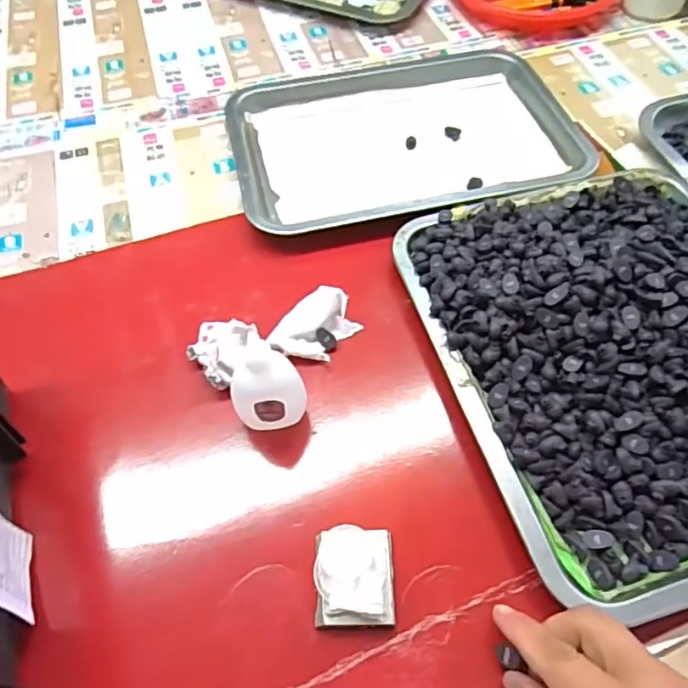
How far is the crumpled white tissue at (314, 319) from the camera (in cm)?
41.7
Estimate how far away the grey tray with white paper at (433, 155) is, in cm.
54.5
